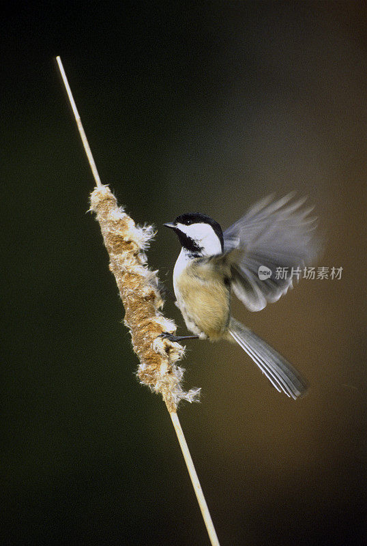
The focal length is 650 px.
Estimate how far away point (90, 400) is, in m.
0.549
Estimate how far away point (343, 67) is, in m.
0.507
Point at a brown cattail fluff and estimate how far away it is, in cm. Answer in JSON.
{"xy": [142, 300], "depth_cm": 36.7}
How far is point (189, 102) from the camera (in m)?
0.517
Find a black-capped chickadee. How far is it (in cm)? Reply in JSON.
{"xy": [241, 276], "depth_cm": 40.2}
